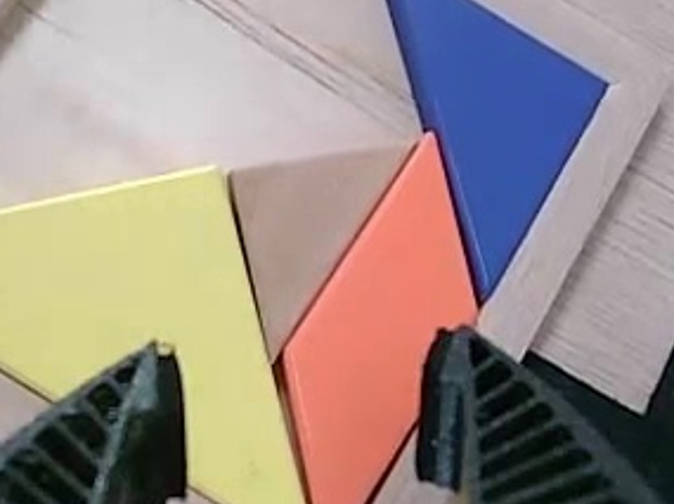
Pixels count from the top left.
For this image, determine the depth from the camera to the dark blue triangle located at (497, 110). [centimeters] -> approximately 19.9 cm
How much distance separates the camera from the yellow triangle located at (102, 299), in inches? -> approximately 7.1 in
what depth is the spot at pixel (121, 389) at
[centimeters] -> approximately 12.1 cm
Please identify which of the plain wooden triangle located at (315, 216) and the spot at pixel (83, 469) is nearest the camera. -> the spot at pixel (83, 469)
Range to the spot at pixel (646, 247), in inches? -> approximately 8.1 in
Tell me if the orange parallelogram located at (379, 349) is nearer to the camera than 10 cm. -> nope
